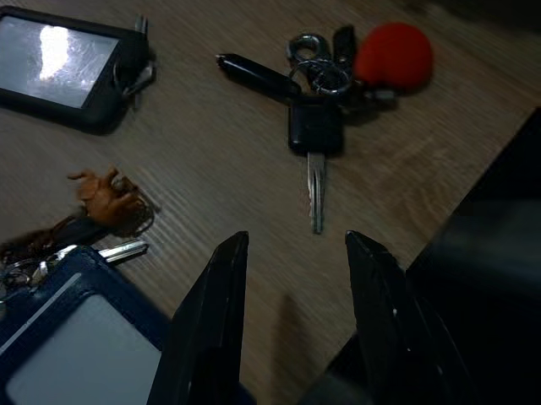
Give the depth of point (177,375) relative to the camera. 6.3 cm.
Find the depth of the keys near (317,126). 17.1 cm.
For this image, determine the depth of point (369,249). 9.5 cm.
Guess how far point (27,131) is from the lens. 18.1 cm.
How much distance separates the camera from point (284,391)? 13.9 cm.
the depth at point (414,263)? 16.7 cm.
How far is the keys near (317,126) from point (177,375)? 13.6 cm.
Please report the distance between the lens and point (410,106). 18.6 cm.
